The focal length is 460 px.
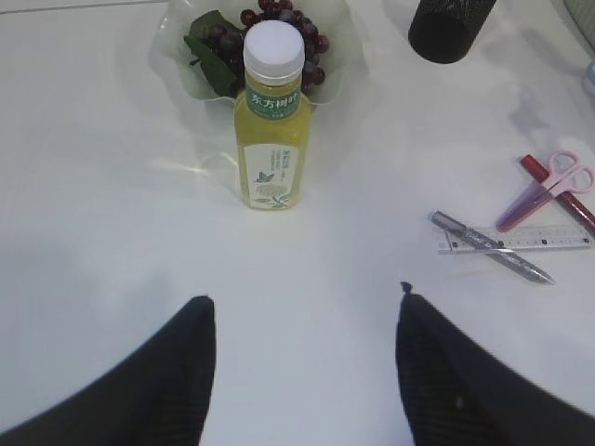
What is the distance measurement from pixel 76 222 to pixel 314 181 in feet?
0.793

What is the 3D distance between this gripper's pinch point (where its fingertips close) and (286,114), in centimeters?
24.0

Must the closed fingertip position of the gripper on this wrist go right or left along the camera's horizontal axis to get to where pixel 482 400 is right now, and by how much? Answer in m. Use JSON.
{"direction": "right", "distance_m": 0.027}

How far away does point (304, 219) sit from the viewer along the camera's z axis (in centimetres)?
47.0

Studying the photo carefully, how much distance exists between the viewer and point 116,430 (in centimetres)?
6.4

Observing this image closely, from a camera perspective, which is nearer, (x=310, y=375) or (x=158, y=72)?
(x=310, y=375)

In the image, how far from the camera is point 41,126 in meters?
0.494

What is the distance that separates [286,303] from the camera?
1.418ft

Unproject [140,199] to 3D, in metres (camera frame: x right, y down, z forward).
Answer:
(-0.160, -0.008, 0.467)

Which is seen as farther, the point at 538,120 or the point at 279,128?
the point at 538,120

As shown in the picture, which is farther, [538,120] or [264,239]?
[538,120]

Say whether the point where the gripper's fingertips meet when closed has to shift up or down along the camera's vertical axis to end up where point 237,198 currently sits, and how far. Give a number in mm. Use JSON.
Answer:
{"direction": "up", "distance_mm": 41}

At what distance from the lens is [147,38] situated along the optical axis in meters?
0.556

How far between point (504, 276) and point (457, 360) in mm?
415

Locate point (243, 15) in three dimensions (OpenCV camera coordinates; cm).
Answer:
(-6.5, -22.7, 54.3)

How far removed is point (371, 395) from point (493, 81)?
0.401 meters

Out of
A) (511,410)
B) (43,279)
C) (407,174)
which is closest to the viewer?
(511,410)

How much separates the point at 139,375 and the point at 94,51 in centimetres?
55.2

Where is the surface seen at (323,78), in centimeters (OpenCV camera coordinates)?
(2.7, -14.1, 49.9)

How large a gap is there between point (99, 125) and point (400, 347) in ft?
1.542

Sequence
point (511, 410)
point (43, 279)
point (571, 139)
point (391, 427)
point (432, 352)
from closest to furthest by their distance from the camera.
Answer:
point (511, 410) < point (432, 352) < point (391, 427) < point (43, 279) < point (571, 139)

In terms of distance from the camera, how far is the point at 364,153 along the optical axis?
51.0 centimetres

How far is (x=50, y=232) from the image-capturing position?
44.5cm

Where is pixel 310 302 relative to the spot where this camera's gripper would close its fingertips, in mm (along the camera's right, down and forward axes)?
(9, 58, 314)

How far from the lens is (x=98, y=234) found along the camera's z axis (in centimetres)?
44.8

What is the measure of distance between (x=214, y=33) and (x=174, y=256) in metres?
0.237

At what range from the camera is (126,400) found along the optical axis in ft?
0.237
